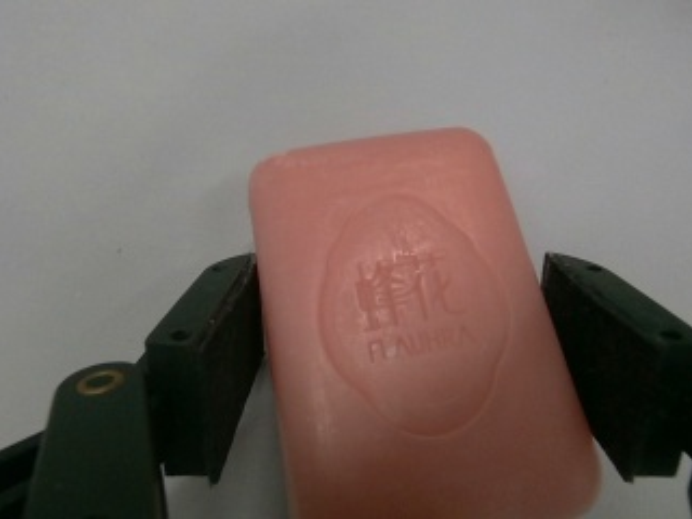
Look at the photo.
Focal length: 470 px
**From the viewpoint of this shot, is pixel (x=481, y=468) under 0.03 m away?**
no

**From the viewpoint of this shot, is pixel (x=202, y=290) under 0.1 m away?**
yes

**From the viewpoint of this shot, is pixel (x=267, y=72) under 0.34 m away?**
yes

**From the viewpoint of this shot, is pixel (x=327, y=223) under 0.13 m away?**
yes

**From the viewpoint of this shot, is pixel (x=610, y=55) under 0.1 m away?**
no

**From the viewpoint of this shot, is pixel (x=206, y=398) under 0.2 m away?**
yes

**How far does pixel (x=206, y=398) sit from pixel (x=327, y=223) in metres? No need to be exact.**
0.04

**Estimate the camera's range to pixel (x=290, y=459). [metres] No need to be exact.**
0.07

